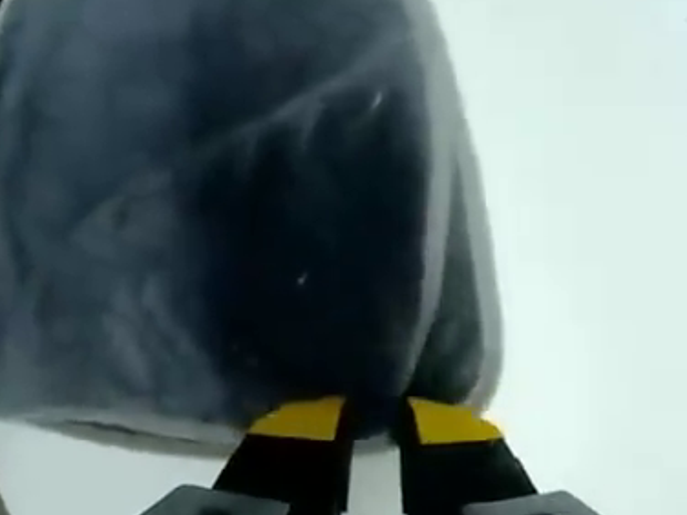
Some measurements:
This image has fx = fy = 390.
What's the as-the-crow-flies distance from pixel column 543, row 473 to pixel column 441, row 83? Report lengths in centimetres. Digits only. 16.8
How far does pixel column 541, row 50 sit from pixel column 642, row 0? Report lengths in centimetres. Digits only. 9.0
At what distance from the camera does pixel column 642, row 0 appear? Report lengths in centimetres. Digits only. 12.9
How far is pixel column 441, row 83 from where the picture was taken? Report lengths in centimetres. Digits only. 13.9
Is pixel column 50, row 79 less than 28 cm from the camera? Yes or no? yes
Depth to pixel column 583, row 331, please. Report lengths in centimetres. Digits only. 13.0
